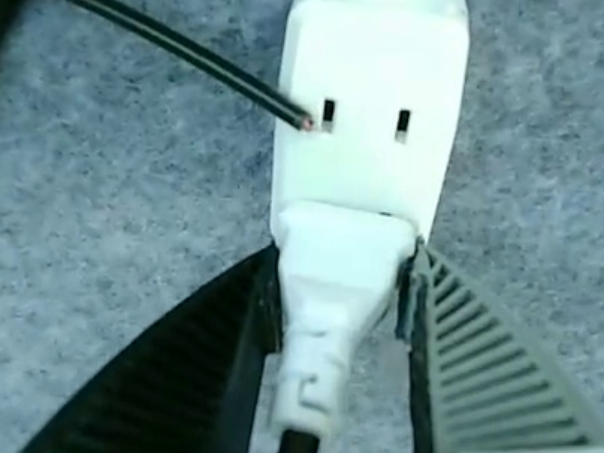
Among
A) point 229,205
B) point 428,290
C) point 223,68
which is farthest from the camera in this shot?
point 229,205

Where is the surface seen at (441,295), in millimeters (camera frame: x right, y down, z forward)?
(23, 11, 113)

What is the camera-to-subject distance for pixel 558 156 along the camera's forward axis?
16.4cm

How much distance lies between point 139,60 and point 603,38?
0.354 feet

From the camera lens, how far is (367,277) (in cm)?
12.4

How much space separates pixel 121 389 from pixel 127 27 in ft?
0.282

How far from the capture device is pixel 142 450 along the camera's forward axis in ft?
0.288

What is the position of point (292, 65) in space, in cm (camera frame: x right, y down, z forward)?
(-0.2, -3.0, 12.4)

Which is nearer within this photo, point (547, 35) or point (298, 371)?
point (298, 371)

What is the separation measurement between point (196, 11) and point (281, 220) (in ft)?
0.194

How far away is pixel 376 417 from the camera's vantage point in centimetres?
21.2

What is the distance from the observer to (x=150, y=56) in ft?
0.530

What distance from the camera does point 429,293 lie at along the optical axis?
0.113m

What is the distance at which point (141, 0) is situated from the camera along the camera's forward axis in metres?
0.156

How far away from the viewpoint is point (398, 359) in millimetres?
196

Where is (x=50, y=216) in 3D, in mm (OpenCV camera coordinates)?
(-70, -3, 192)

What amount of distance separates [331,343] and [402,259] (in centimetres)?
2.1

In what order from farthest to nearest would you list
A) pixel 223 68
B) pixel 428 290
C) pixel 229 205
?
1. pixel 229 205
2. pixel 223 68
3. pixel 428 290

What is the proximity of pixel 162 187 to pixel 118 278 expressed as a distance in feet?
0.122

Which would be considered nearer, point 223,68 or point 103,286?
point 223,68

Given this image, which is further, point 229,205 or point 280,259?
point 229,205

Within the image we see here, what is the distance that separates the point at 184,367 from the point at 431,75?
6.5 cm

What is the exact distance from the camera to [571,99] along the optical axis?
15.6cm
